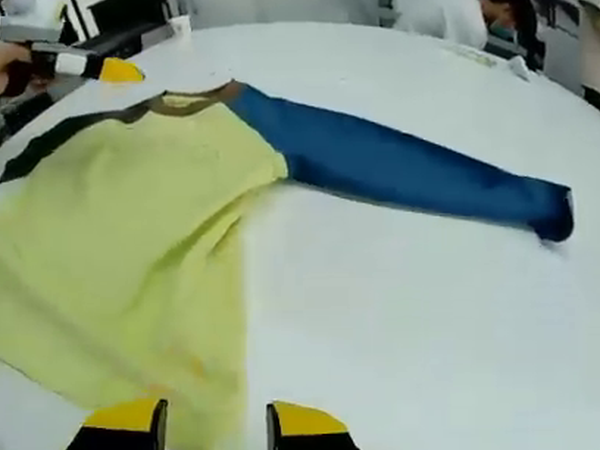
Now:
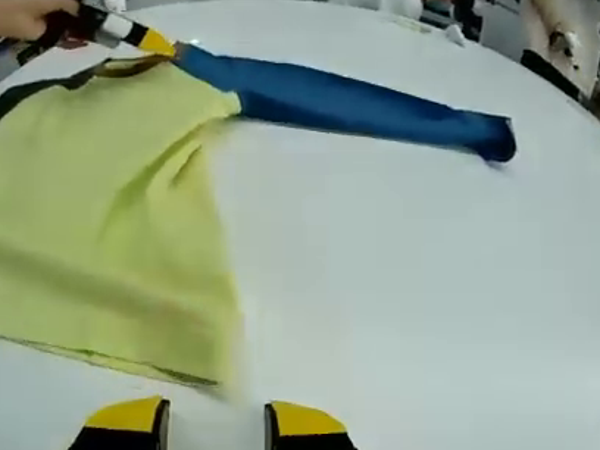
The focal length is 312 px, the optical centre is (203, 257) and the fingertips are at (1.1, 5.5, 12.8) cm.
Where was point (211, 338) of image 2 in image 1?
[217, 429]
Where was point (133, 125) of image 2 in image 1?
[177, 184]
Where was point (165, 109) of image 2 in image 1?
[212, 164]
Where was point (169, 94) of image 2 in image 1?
[219, 146]
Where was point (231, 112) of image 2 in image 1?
[279, 176]
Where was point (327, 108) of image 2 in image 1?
[380, 174]
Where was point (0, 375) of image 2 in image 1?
[27, 411]
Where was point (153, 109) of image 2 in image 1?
[201, 162]
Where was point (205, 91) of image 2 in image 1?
[255, 146]
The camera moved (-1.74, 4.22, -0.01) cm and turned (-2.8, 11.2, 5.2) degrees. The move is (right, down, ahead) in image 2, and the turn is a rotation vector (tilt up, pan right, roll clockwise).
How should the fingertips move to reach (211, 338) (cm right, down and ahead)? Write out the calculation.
Same point in image 1: (217, 429)
Lens distortion: too large to triangulate
Depth by eye: about 14.3 cm
Right of the camera = (x - centre x) * depth / focal length = (211 - 203) * 14.3 / 312 = 0.4 cm
Down from the camera = (y - centre y) * depth / focal length = (338 - 257) * 14.3 / 312 = 3.7 cm
Offset = (right, down, depth) - fingertips = (0.4, 3.7, 14.3) - (1.1, 5.5, 12.8) = (-0.7, -1.8, 1.5) cm
If I closed now, would that point be between the fingertips? no
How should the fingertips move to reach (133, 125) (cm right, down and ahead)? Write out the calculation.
Same point in image 1: (177, 184)
Lens distortion: too large to triangulate
Depth by eye: about 25.6 cm
Right of the camera: about -6.3 cm
Down from the camera: about -11.8 cm
Offset = (right, down, depth) - fingertips = (-6.3, -11.8, 25.6) - (1.1, 5.5, 12.8) = (-7.4, -17.3, 12.8) cm
If I closed now, would that point be between the fingertips? no
